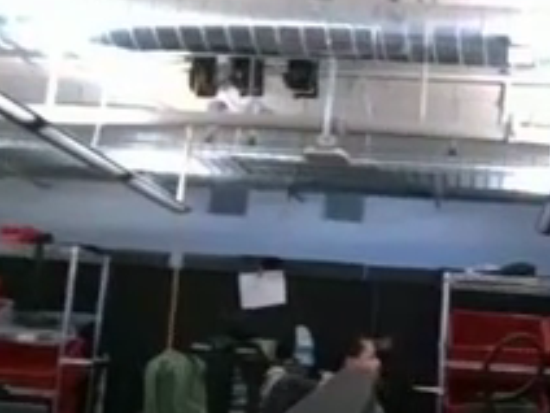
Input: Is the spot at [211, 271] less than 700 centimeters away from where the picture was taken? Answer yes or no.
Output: yes
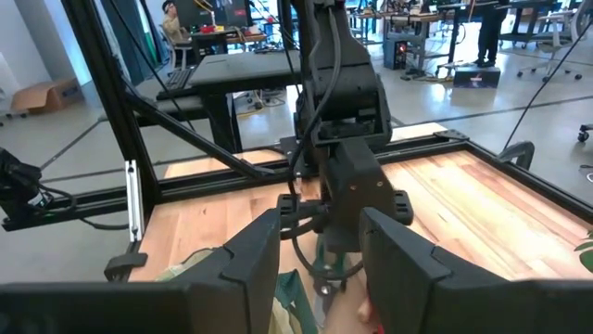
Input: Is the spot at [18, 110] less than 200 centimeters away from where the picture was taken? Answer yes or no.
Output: no
